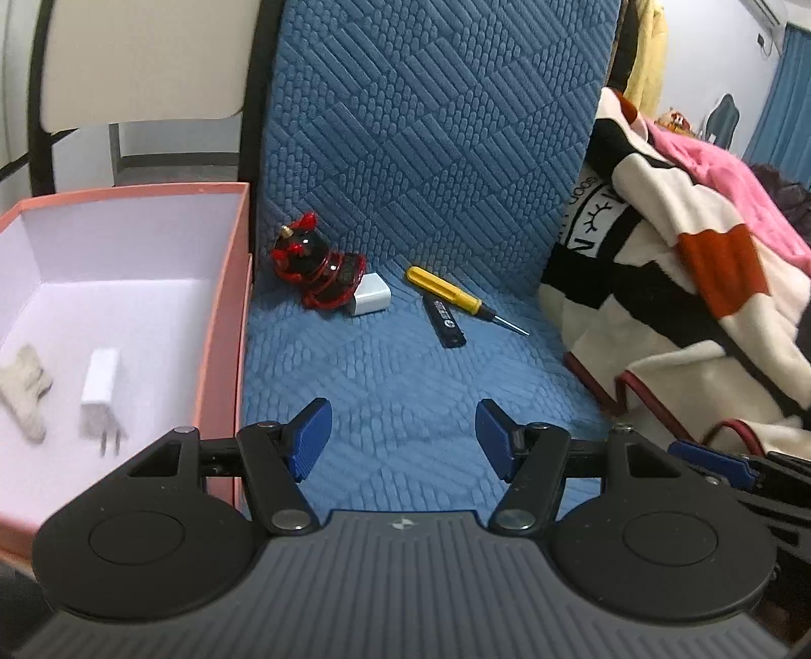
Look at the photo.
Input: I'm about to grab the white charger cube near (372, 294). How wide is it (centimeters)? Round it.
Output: ~4 cm
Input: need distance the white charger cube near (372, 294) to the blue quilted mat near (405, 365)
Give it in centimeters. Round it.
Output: ~9 cm
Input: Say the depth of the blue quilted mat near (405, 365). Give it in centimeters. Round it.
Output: ~37 cm
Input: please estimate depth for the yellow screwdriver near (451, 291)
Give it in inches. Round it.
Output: ~18 in
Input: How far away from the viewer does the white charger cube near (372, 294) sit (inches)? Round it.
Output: ~16 in
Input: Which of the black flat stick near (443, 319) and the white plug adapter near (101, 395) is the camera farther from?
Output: the black flat stick
